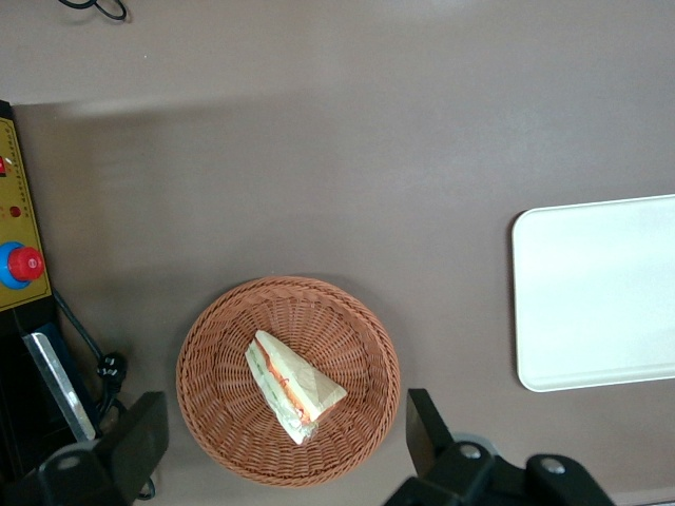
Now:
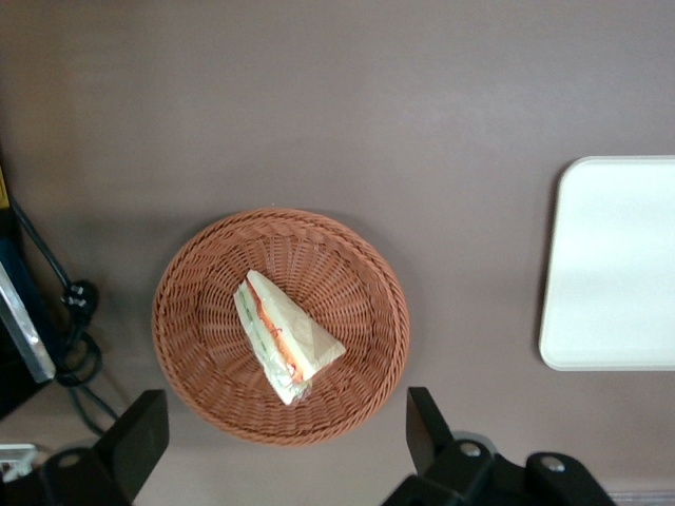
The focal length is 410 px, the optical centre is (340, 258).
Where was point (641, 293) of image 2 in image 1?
[598, 317]
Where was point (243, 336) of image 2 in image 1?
[255, 389]
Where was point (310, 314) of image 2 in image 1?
[312, 364]
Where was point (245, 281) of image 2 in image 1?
[254, 340]
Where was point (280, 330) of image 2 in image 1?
[287, 380]
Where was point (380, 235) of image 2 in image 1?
[366, 289]
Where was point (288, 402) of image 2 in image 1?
[299, 442]
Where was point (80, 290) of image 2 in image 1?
[112, 361]
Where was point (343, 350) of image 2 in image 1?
[344, 393]
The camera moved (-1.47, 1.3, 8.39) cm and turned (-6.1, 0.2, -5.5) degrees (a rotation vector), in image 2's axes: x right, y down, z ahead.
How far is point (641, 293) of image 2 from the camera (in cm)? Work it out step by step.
Same point in image 1: (598, 317)
Lens distortion: small
Corrected for the turn = (598, 317) rotated by (6.1, -0.2, 5.5) degrees = (588, 297)
Parallax in x = 588 - 641 = -53 px
Pixels from centre = 588 - 340 = 248 px
Depth = (focal length · move right - pixels from centre · move ahead) / parallax = (410 · (-1.47) - 248 · 8.39) / (-53) = (-602.7 - 2080.72) / (-53) = -2683.42 / (-53) = 50.6 cm
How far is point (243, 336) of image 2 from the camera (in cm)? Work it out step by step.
Same point in image 1: (255, 389)
Lens distortion: small
Corrected for the turn = (255, 389) rotated by (6.1, -0.2, 5.5) degrees = (246, 334)
Parallax in x = 246 - 243 = 3 px, too small to triangulate
Estimated depth ≈ 50.5 cm
